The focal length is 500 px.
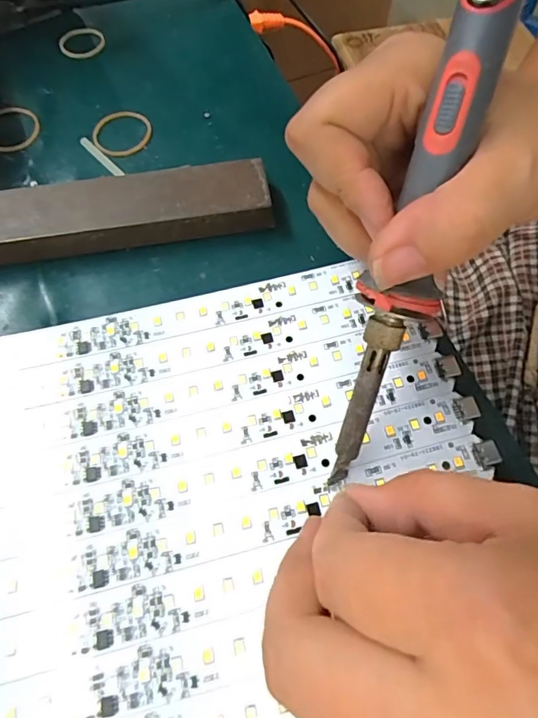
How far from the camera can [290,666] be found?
128 millimetres

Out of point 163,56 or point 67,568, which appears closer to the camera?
point 67,568

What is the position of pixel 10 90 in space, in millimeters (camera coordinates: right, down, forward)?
(-158, -164, 285)

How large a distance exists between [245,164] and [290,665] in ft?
0.652

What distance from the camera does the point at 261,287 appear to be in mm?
222

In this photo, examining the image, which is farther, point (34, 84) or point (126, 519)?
point (34, 84)

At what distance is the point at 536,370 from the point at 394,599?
9.31 inches

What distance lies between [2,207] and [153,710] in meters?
0.207

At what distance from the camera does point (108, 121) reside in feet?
0.891

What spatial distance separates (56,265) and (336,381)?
144mm

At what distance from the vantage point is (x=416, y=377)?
204 mm

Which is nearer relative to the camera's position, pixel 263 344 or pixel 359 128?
pixel 359 128

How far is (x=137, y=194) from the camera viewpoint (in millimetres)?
229

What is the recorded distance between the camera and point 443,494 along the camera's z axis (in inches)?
6.14

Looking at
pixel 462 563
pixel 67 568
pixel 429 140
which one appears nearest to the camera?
pixel 462 563

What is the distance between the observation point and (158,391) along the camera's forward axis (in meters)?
0.205

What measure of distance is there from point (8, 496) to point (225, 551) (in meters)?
0.081

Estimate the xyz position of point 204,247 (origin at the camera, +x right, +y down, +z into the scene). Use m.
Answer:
(-0.032, -0.055, 0.240)

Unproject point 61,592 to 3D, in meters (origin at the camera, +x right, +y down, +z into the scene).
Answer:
(-0.069, 0.076, 0.180)

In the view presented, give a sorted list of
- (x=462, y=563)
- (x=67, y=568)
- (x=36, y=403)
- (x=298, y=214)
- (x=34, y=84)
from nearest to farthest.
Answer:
(x=462, y=563), (x=67, y=568), (x=36, y=403), (x=298, y=214), (x=34, y=84)

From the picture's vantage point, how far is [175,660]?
0.173 metres

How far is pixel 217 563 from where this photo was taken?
0.183m
